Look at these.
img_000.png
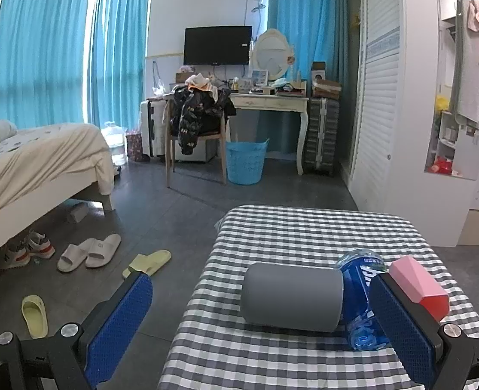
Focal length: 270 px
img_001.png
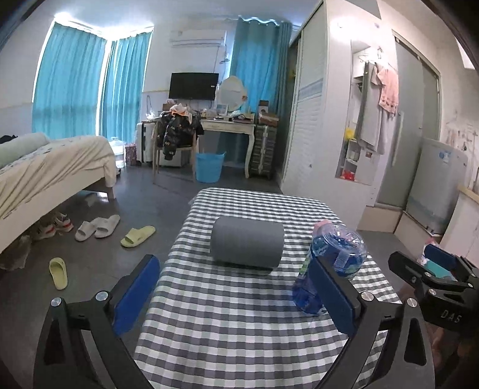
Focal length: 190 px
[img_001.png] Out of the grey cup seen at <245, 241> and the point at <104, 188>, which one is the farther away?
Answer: the point at <104, 188>
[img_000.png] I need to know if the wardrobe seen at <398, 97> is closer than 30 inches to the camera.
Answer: no
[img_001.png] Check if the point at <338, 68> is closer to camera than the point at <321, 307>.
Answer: no
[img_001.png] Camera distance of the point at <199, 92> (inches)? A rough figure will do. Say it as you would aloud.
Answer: ninety-four inches
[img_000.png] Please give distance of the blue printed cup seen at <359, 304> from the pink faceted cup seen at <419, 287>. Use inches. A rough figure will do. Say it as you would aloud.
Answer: three inches
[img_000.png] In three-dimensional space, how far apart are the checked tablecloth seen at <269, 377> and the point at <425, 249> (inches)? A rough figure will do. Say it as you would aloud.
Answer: fourteen inches
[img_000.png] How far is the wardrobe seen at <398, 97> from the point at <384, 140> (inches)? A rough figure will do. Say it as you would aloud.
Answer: eleven inches
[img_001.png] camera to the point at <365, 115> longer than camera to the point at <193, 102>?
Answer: no
